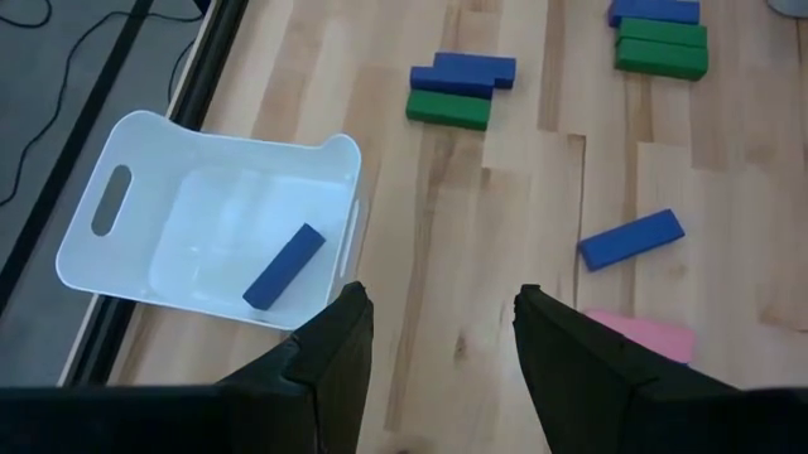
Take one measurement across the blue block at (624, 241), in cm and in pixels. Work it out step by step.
Real size ≈ 7.9 cm
Edge pixels: (583, 257), (677, 221)
Size in pixels = sqrt((677 - 583)^2 + (257 - 221)^2) = 101 px
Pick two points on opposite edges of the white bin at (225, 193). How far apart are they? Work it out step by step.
Real size ≈ 14.5 cm
Edge pixels: (197, 311), (231, 138)
Size in pixels = sqrt((231 - 197)^2 + (311 - 138)^2) = 176 px
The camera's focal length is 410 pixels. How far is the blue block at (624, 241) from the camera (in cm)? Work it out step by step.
Depth = focal length * real size / size in pixels = 410 * 7.9 / 101 = 32.1 cm
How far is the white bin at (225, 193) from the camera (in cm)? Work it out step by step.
Depth = focal length * real size / size in pixels = 410 * 14.5 / 176 = 33.8 cm
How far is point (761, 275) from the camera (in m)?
0.312
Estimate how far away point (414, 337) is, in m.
0.320
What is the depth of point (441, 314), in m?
0.323
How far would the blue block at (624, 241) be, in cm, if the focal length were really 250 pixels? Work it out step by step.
Depth = focal length * real size / size in pixels = 250 * 7.9 / 101 = 19.6 cm
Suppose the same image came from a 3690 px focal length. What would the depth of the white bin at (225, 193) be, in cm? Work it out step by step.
Depth = focal length * real size / size in pixels = 3690 * 14.5 / 176 = 304.0 cm
